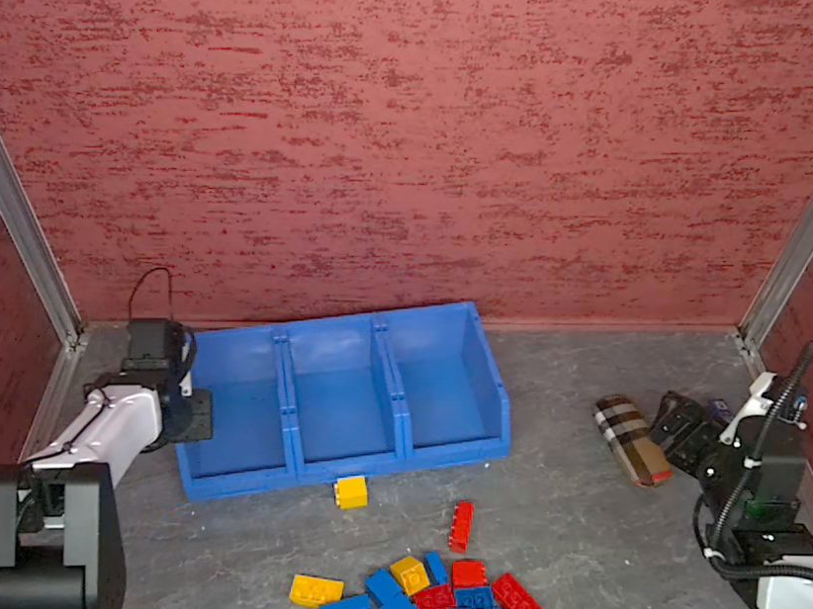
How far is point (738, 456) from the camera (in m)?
0.677
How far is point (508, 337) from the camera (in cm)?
122.8
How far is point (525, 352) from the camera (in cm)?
121.1
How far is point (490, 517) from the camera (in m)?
1.007
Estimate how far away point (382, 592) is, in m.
0.909
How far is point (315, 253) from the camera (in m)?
1.156
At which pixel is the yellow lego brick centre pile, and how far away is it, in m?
(409, 571), 0.921 m
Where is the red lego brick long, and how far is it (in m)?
(508, 590), 0.921 m
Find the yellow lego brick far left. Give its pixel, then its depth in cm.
(313, 590), 92.5 cm
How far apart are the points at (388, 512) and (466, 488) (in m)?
0.119
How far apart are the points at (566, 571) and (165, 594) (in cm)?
53.1
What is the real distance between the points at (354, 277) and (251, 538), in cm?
46.3
